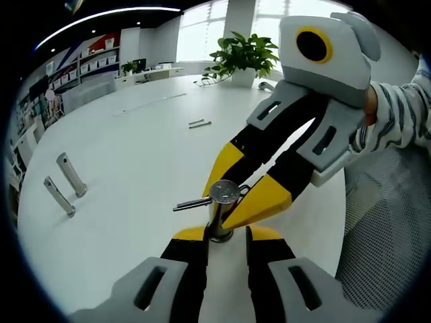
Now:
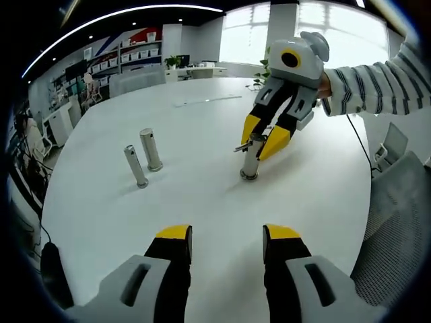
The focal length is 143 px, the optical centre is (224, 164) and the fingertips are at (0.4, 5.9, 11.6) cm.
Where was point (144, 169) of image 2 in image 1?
[70, 197]
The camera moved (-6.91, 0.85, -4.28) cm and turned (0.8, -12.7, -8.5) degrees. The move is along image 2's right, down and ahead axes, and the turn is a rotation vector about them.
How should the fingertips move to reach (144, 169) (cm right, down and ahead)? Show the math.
In image 1: (70, 197)
Lens distortion: too large to triangulate
Estimated depth ~ 20.5 cm
Right of the camera ~ -13.0 cm
Down from the camera ~ 0.8 cm
From the fingertips = (right, down, depth) - fingertips = (-13.0, 0.8, 20.5) - (0.4, 5.9, 11.6) = (-13.4, -5.1, 8.9) cm
Is that point where the fingertips would close? no
